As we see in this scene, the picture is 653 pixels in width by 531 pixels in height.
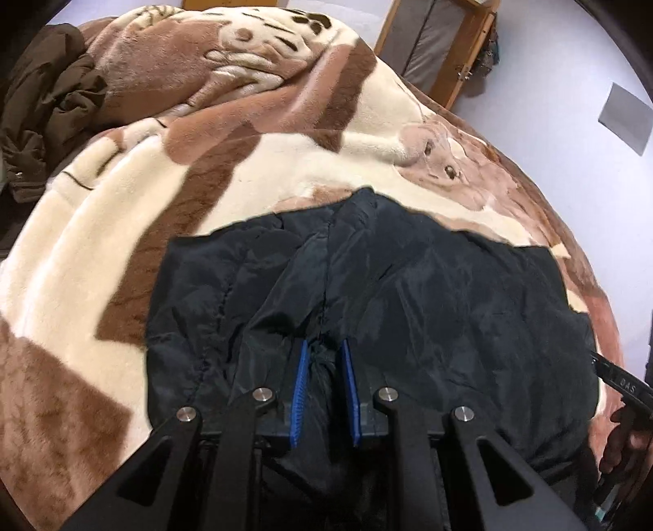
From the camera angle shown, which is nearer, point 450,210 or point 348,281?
point 348,281

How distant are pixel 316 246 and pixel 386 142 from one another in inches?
13.90

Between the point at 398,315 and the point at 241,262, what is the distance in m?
0.088

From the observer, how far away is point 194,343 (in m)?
0.109

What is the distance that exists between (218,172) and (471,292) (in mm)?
282

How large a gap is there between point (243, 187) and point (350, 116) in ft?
0.906

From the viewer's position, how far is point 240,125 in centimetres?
32.7

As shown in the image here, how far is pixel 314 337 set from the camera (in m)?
0.116

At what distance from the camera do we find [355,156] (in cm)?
35.6

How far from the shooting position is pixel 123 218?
189 mm

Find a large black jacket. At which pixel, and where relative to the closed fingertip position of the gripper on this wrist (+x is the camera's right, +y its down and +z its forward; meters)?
(428, 294), offset (0.061, -0.027, 0.004)

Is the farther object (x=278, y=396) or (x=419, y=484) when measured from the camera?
(x=278, y=396)

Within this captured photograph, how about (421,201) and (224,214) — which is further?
(421,201)

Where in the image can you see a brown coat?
(45, 102)

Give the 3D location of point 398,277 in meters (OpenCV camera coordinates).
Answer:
(0.042, -0.001, 0.134)

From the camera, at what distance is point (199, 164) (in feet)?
0.855

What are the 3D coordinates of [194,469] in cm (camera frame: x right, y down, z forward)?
(-3.5, 5.2, 4.8)

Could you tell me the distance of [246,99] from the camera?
327 mm

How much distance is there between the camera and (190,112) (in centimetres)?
30.2
